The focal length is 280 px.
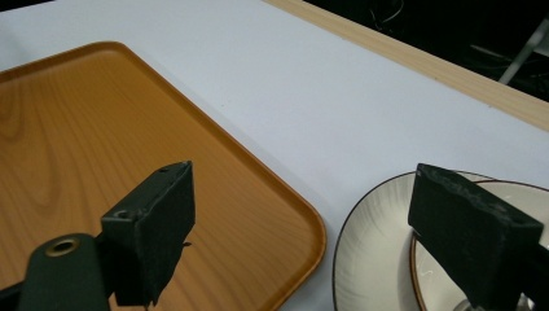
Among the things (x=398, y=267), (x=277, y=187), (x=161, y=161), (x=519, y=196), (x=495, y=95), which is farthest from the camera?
(x=495, y=95)

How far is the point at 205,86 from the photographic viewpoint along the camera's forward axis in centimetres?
32.0

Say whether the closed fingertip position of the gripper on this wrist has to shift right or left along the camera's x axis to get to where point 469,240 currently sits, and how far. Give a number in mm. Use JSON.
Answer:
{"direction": "right", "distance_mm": 42}

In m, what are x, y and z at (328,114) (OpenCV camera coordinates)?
(0.056, -0.042, 0.291)

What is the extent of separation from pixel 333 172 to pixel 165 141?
0.155 m

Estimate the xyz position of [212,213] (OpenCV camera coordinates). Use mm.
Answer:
(-46, 44, 212)

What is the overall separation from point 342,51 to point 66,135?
0.326m

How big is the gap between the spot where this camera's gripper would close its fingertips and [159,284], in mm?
62

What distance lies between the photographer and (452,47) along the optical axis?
1264 mm

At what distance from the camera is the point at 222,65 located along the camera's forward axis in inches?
13.67

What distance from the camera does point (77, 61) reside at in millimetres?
347

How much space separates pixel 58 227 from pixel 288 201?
6.68 inches

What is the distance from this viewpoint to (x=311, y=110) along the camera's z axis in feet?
0.966

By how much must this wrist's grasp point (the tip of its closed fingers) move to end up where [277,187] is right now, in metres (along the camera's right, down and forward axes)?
(-0.006, 0.018, 0.109)

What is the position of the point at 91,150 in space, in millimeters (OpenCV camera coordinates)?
(-165, -4, 252)

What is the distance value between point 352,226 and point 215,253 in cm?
9.4

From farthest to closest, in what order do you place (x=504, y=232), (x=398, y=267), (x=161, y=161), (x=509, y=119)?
(x=509, y=119) > (x=161, y=161) > (x=398, y=267) > (x=504, y=232)

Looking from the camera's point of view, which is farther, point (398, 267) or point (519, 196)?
point (398, 267)

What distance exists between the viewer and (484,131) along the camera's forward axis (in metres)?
0.275

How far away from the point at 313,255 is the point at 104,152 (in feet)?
0.665

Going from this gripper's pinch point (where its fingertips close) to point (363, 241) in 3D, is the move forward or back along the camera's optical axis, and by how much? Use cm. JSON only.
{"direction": "forward", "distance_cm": 6.8}

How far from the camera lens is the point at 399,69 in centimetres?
34.3

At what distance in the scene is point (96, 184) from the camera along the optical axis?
0.751ft

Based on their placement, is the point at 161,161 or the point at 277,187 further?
the point at 161,161

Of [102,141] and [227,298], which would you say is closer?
[227,298]

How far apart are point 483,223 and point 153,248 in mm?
80

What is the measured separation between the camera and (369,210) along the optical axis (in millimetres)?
190
